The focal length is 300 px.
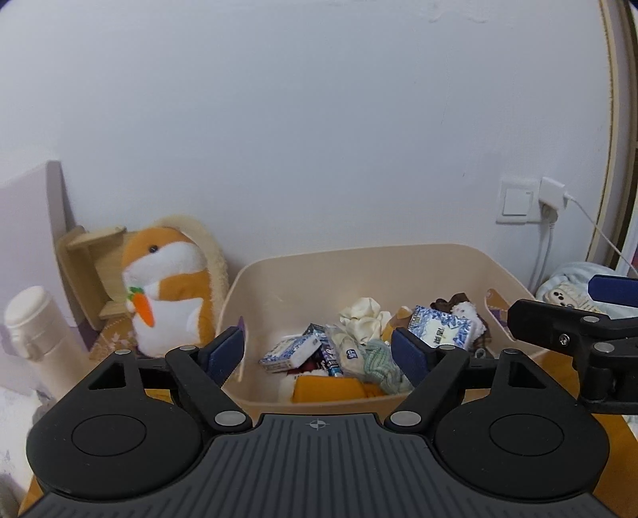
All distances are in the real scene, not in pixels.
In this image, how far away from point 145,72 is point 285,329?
43.3 centimetres

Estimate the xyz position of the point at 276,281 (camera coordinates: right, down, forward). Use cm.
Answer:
(-5.0, 2.4, 35.5)

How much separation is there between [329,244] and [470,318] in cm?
27.2

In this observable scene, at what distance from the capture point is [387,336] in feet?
1.034

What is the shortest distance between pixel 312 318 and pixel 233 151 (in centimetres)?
26.2

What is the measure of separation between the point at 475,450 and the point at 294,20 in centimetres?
46.6

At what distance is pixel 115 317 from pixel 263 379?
323mm

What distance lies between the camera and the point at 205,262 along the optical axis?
335 mm

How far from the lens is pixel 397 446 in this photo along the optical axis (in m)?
0.051

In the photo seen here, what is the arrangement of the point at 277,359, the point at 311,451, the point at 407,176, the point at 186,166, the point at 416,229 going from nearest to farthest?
the point at 311,451 < the point at 277,359 < the point at 186,166 < the point at 407,176 < the point at 416,229

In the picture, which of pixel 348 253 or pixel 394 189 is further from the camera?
pixel 394 189

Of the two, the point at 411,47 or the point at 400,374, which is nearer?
the point at 400,374

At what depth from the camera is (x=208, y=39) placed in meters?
0.314

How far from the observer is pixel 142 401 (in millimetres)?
60

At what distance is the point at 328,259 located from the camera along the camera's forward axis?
0.352m

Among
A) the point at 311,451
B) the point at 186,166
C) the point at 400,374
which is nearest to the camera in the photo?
the point at 311,451

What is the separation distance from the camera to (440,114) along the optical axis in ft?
1.303

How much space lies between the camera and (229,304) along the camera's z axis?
0.275 meters

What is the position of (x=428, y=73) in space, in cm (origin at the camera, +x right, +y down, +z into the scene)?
(16.7, -28.4, 36.4)

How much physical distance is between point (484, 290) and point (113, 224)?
0.579m

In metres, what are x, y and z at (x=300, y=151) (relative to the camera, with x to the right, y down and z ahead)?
(-0.026, -0.158, 0.411)

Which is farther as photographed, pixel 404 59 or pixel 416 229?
pixel 416 229

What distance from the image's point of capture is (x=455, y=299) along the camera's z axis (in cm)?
29.3
